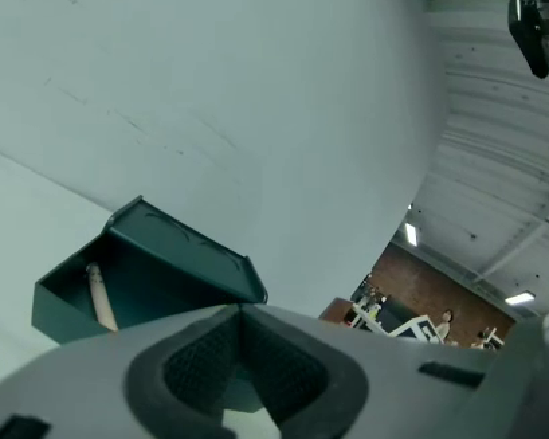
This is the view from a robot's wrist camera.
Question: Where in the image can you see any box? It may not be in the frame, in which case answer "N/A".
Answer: (160, 277)

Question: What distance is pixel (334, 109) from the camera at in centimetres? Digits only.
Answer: 59.8

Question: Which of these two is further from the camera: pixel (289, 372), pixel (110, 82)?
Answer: pixel (110, 82)

